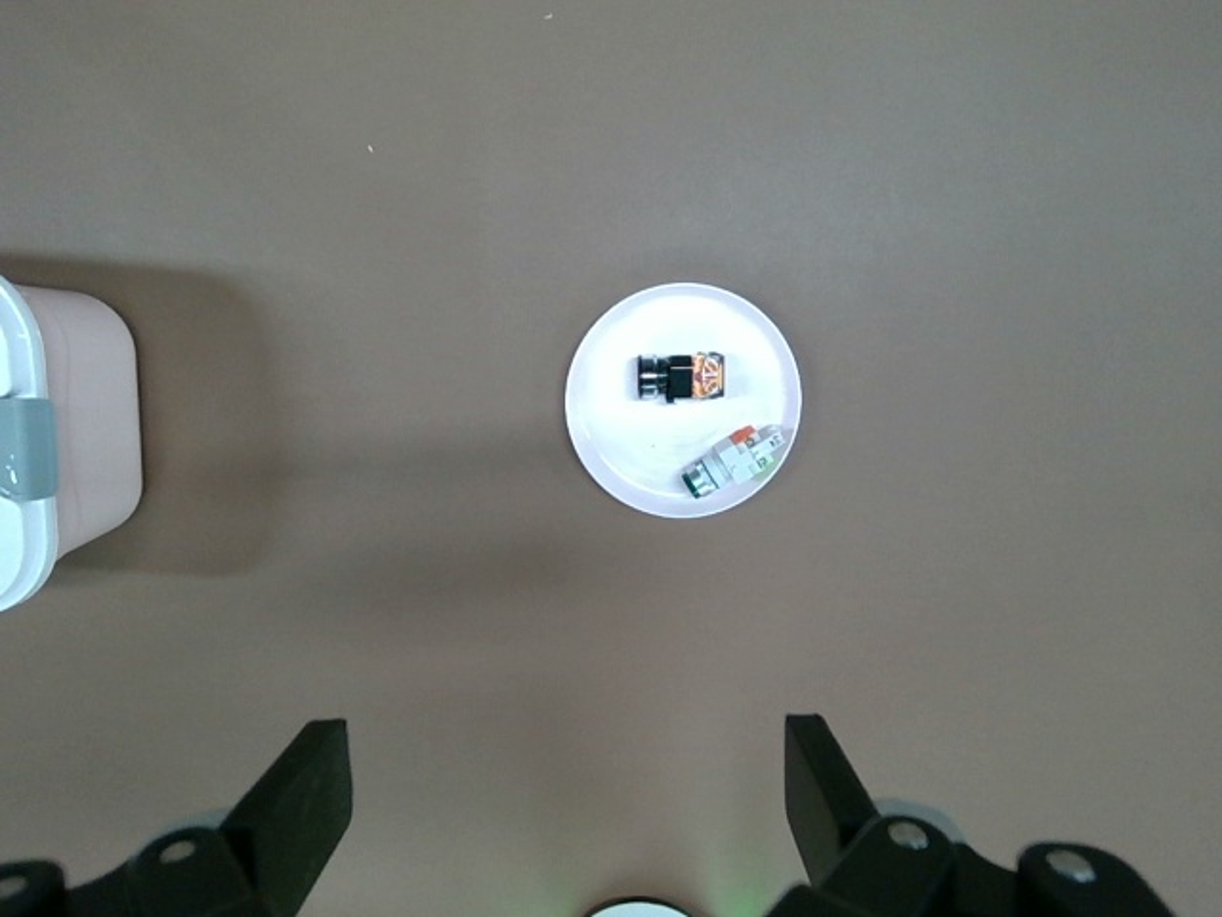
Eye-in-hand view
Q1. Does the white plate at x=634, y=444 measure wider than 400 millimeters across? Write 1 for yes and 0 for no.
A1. 0

